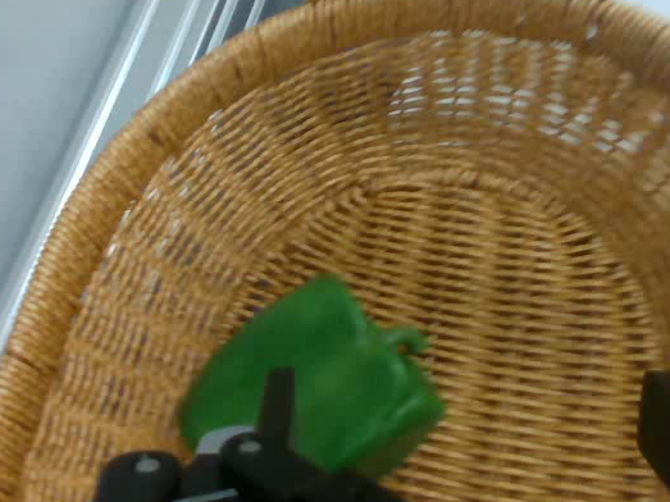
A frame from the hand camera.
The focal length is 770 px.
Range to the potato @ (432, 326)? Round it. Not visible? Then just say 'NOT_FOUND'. NOT_FOUND
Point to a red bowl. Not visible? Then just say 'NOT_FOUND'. NOT_FOUND
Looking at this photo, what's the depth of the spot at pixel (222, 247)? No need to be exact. Roughly 334 mm.
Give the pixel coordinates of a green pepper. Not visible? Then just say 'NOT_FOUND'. (315, 387)
